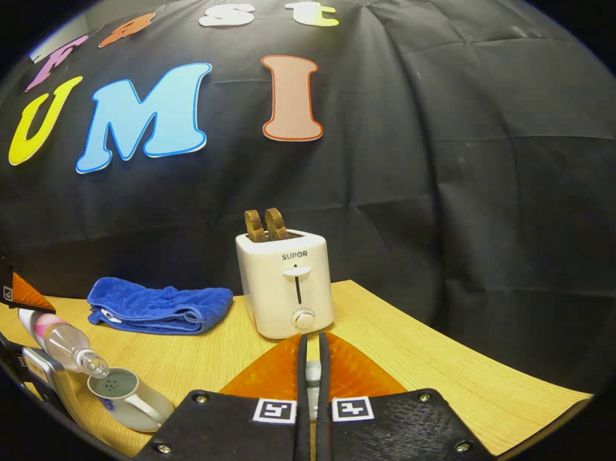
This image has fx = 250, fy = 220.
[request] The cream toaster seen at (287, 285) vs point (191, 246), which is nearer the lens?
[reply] The cream toaster seen at (287, 285)
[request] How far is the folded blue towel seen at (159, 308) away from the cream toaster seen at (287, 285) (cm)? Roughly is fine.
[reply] 28 centimeters
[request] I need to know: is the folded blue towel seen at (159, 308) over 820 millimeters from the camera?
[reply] No
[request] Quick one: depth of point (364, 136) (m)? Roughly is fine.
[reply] 0.59 meters
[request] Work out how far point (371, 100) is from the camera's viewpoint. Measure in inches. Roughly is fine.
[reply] 23 inches
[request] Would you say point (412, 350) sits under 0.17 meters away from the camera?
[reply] No
